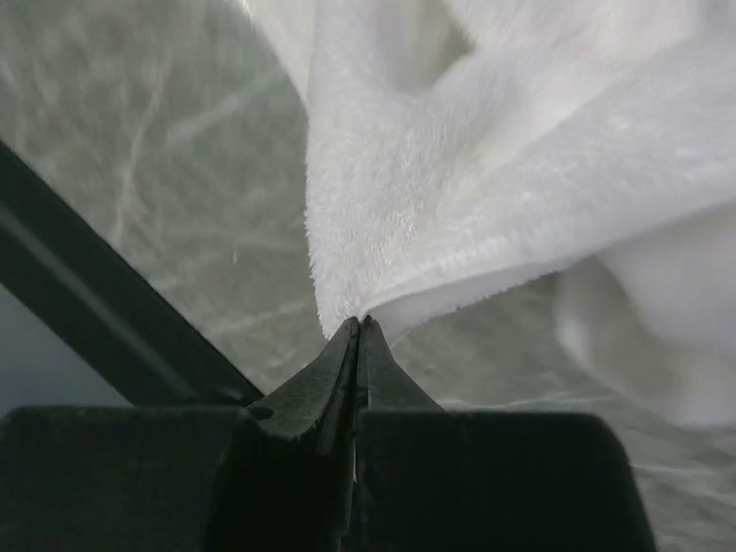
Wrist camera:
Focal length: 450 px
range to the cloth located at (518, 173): 6.8 in
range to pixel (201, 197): 11.2 in
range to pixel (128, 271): 13.0 in
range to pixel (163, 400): 14.5 in
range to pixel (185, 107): 10.4 in
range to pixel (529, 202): 6.6 in
